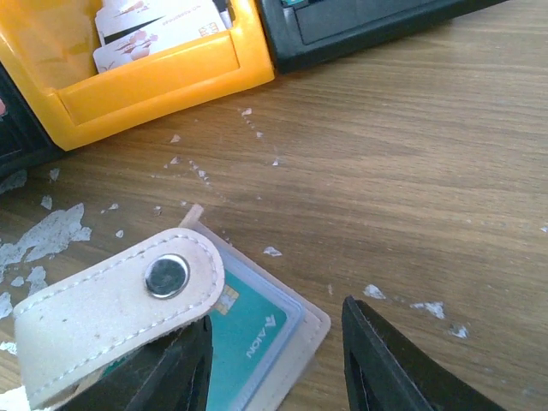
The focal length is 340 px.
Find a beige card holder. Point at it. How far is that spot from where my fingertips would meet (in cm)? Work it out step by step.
Where the fingertips would meet: pixel (277, 322), depth ~ 9.6 cm
Beige card holder: pixel (94, 317), depth ~ 6.9 cm
Ahead = object depth - fingertip depth = 6.9 - 9.6 = -2.7 cm
Right of the fingertips ~ -3.8 cm
Down from the fingertips ~ -1.0 cm
Total distance = sqrt(ahead**2 + right**2 + down**2) = sqrt((-2.7)**2 + (-3.8)**2 + (-1.0)**2) = 4.8 cm
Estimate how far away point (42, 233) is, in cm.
19.3
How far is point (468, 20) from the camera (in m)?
0.19
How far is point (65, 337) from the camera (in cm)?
6.8
